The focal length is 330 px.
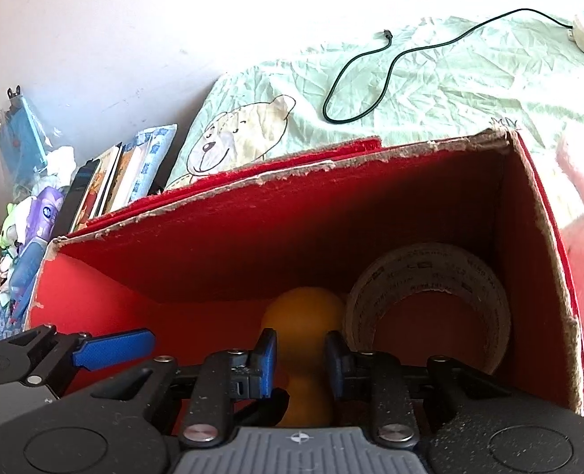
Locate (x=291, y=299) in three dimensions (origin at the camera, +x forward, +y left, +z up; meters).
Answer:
(0.159, 0.000, -0.030)

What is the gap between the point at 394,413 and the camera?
6.1cm

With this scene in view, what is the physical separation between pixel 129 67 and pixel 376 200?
0.488m

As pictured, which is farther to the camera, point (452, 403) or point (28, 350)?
point (28, 350)

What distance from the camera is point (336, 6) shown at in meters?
0.431

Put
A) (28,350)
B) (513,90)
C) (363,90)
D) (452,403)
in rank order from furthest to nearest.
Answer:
1. (363,90)
2. (513,90)
3. (28,350)
4. (452,403)

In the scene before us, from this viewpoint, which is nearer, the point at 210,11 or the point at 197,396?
the point at 197,396

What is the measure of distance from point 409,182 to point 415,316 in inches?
3.48

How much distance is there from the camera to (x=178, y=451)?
1.95 inches

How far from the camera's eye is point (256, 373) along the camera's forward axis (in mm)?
95

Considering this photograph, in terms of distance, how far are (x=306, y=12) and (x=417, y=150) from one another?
1.523 ft

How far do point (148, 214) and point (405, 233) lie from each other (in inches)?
4.68

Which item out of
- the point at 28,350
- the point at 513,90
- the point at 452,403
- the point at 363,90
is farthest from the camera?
the point at 363,90

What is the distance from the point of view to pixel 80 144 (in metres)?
0.485

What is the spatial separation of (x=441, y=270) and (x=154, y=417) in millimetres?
145

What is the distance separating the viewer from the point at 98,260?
19.2 centimetres

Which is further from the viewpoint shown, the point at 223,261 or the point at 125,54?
the point at 125,54

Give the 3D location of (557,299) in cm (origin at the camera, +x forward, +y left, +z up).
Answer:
(6.9, -7.4, -1.6)

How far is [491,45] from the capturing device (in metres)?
0.335

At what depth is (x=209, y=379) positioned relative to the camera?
77 mm

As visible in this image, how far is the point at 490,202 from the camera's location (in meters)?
0.119

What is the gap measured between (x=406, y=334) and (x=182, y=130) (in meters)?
0.500

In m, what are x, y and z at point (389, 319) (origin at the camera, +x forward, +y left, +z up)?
(0.175, -0.054, -0.046)
